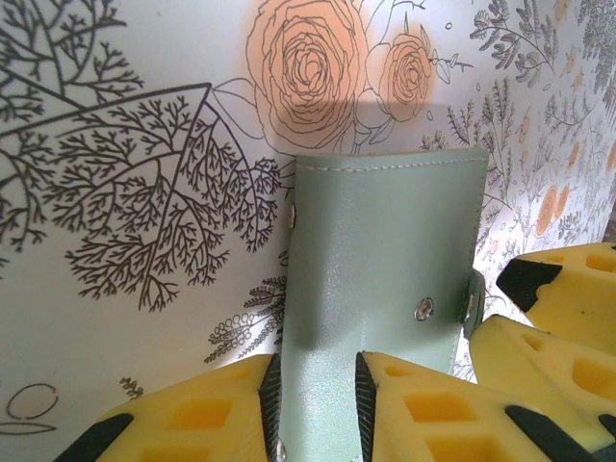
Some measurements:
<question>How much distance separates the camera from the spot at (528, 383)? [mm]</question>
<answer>93</answer>
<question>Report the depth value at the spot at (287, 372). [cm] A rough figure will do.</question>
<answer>11</answer>
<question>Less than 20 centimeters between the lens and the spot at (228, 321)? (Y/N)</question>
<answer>Y</answer>
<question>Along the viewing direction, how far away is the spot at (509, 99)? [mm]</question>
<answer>180</answer>
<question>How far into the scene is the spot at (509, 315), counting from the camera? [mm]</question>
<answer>285</answer>
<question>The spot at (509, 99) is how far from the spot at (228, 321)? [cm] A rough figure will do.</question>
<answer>17</answer>
